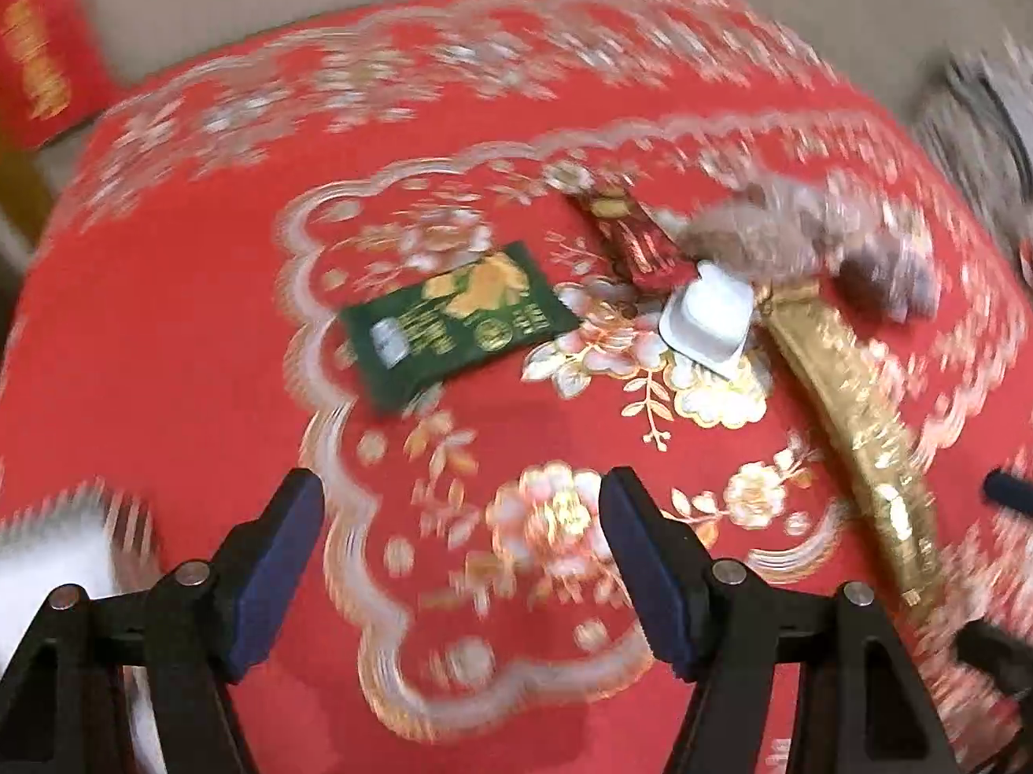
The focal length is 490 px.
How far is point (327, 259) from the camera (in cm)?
24.2
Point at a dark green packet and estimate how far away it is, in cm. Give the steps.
Location: (411, 337)
Edges: (357, 364), (551, 288)
Size in pixels = √((551 − 357)² + (364 − 288)²) = 208 px
Actual size ≈ 9.3 cm
Distance from the camera = focal length × actual size ÷ size in pixels = 490 × 9.3 ÷ 208 = 21.9 cm
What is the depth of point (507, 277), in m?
0.218
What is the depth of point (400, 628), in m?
0.155
